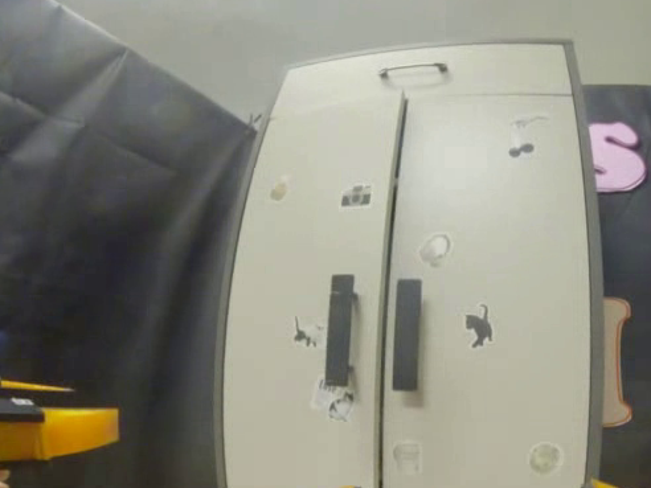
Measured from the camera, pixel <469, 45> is 67 centimeters away.
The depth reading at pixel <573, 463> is 37 centimeters.
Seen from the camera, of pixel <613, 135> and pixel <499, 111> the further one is pixel <613, 135>.
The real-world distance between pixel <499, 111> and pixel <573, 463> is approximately 57 centimeters.
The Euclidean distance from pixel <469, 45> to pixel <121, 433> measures 127 centimeters.
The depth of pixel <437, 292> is 52 centimeters.
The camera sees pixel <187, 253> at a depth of 127 centimeters.
